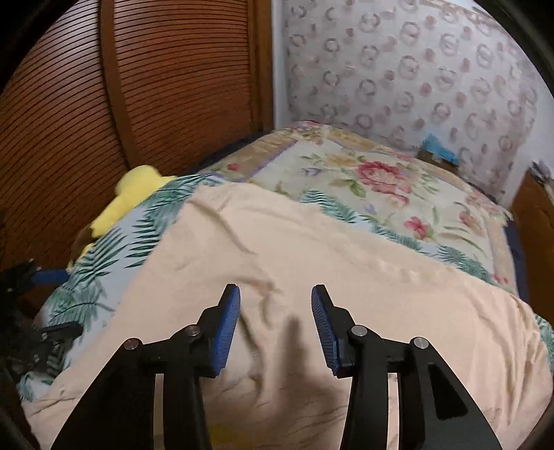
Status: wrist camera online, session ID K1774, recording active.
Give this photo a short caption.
A robot's black gripper fingers reach over peach-coloured fabric spread on a floral cover.

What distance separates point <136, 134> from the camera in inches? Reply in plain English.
The depth at point <136, 134> is 23 inches.

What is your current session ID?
My current session ID is K1774.

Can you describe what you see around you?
A plain peach-coloured cloth is spread over a floral cover with teal leaf patterns. Brown wooden panels stand at the left, with a yellow object near them, and a pale patterned surface rises at the back. My black gripper fingers are visible along the bottom and left edges.

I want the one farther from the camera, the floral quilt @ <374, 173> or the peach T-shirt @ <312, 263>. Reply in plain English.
Of the floral quilt @ <374, 173> and the peach T-shirt @ <312, 263>, the one sitting further away is the floral quilt.

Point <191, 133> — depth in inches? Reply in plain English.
The distance between the lens and point <191, 133> is 31 inches.

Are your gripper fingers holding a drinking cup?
No, no cup is there.

